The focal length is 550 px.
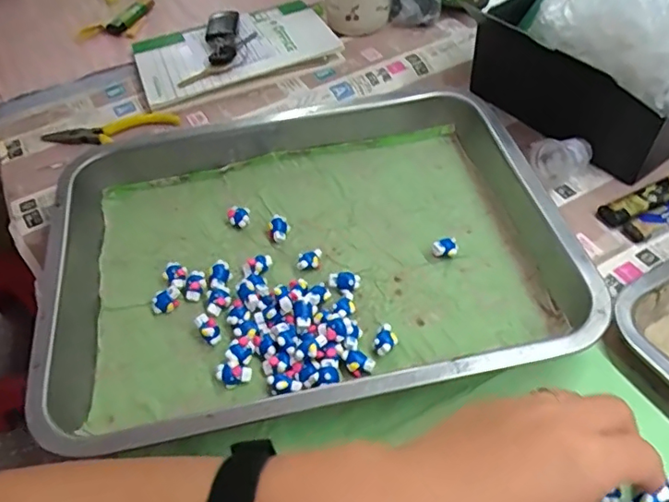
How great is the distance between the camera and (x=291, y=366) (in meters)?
0.350

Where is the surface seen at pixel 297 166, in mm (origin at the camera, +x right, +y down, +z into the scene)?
(-32, -73, 475)

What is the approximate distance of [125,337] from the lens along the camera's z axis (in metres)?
0.382

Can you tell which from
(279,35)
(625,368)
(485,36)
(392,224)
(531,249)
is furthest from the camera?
(279,35)

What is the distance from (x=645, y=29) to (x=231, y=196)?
1.081ft

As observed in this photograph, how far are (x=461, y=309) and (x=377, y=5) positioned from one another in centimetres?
34.6

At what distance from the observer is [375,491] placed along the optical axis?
22.8 cm

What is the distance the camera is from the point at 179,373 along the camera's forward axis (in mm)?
362

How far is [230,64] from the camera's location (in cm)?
54.1

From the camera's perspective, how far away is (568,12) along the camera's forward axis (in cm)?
41.5

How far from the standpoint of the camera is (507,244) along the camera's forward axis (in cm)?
41.3

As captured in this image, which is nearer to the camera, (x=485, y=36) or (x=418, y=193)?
(x=418, y=193)

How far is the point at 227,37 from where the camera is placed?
55.0 centimetres

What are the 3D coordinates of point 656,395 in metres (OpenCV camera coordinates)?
(0.194, 0.087, 0.336)

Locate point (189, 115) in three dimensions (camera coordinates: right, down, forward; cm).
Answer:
(-13.8, -12.8, 52.1)

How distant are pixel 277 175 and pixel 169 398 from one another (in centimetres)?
20.7

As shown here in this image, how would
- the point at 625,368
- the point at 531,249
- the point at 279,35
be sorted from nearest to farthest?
1. the point at 625,368
2. the point at 531,249
3. the point at 279,35

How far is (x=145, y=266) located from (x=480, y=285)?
0.831ft

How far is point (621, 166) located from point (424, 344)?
23.7cm

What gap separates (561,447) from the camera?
0.756 feet

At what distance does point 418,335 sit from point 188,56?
399 millimetres

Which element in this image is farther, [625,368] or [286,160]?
[286,160]

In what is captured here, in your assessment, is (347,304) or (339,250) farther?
(339,250)
